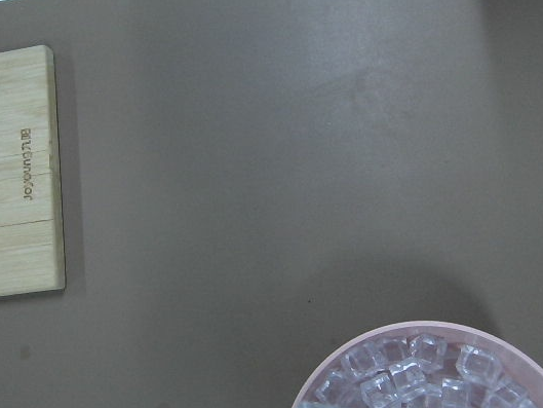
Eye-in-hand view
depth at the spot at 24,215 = 44.9 centimeters
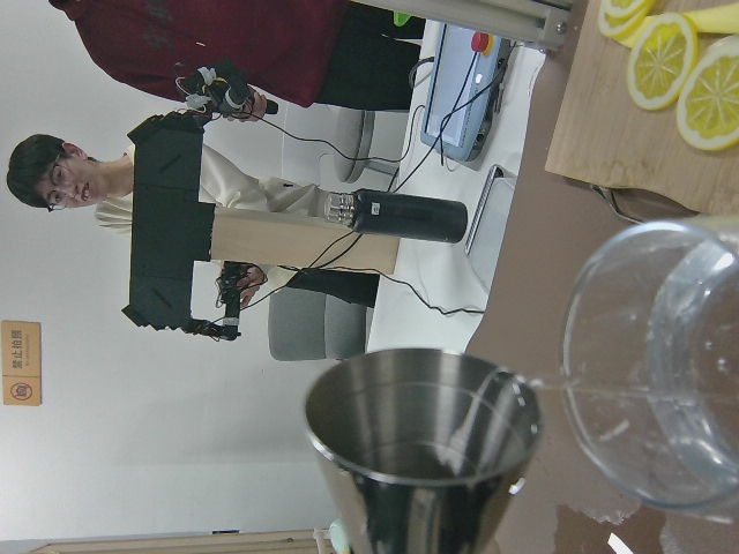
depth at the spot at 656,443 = 13.8 centimeters
